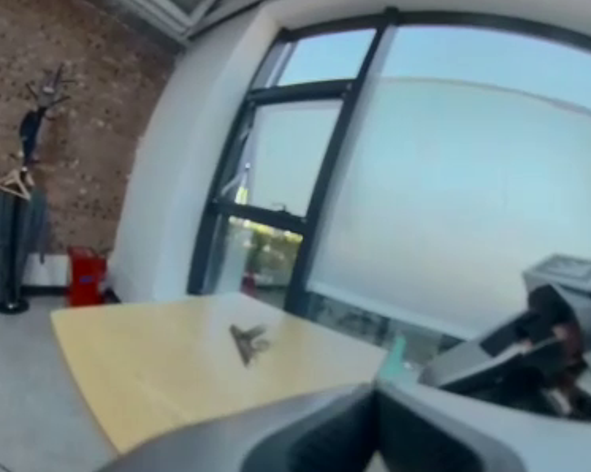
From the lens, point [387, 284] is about 1.098 metres away.
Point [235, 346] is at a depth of 0.557 metres.
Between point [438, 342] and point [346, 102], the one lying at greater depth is point [346, 102].
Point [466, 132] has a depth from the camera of 0.968 metres.
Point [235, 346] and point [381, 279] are 0.806 metres apart.
